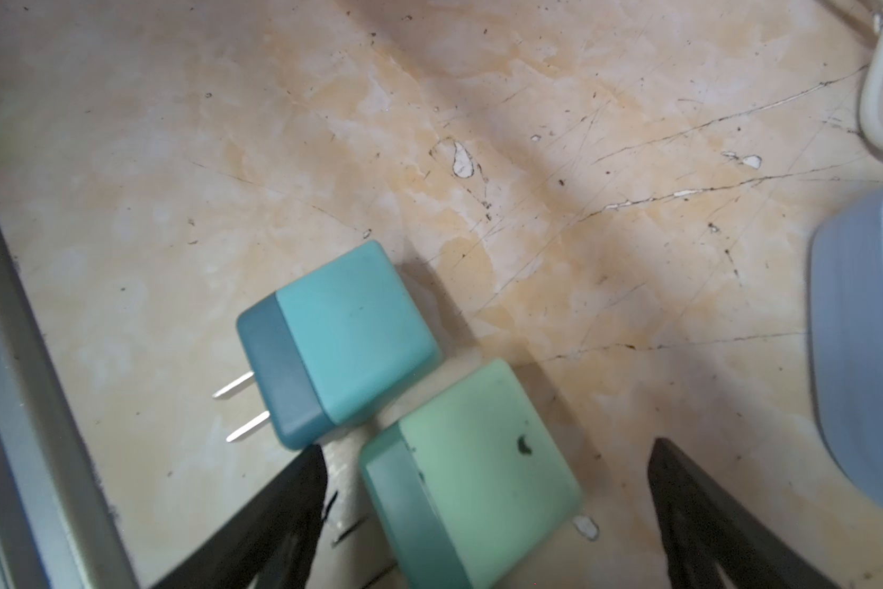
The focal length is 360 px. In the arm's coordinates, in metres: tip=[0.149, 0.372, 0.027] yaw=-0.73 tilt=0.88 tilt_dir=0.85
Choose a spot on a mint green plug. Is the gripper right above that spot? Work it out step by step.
Mint green plug: pixel (475, 482)
Where the gripper would land: (482, 469)
Offset right in the picture: about -0.002 m
Offset up in the picture: about -0.003 m
Picture right, in the arm's axes = (cos(yaw), sin(yaw)) = (cos(-0.73), sin(-0.73)) = (0.745, -0.667)
Picture up, in the arm's axes = (-sin(yaw), cos(yaw)) = (0.667, 0.745)
Move = offset right * picture right + offset up * picture up = -0.002 * (0.745, -0.667) + (-0.003) * (0.667, 0.745) = (-0.003, -0.001) m
New position = tip + move = (0.149, 0.372) + (-0.003, -0.001) = (0.146, 0.371) m
Length of the move = sqrt((-0.003)^2 + (-0.001)^2) = 0.003 m
Lined up (within 0.02 m)? 0.003 < 0.02, so yes
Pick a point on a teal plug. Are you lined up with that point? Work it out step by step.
Teal plug: pixel (348, 332)
Where the gripper would land: (482, 469)
Offset right in the picture: about -0.037 m
Offset up in the picture: about 0.031 m
Picture right, in the arm's axes = (cos(yaw), sin(yaw)) = (cos(-0.73), sin(-0.73)) = (0.745, -0.667)
Picture up, in the arm's axes = (-sin(yaw), cos(yaw)) = (0.667, 0.745)
Move = offset right * picture right + offset up * picture up = -0.037 * (0.745, -0.667) + 0.031 * (0.667, 0.745) = (-0.007, 0.048) m
New position = tip + move = (0.149, 0.372) + (-0.007, 0.048) = (0.142, 0.420) m
Length of the move = sqrt((-0.007)^2 + 0.048^2) = 0.049 m
Lined up (within 0.02 m)? 0.049 >= 0.02, so no
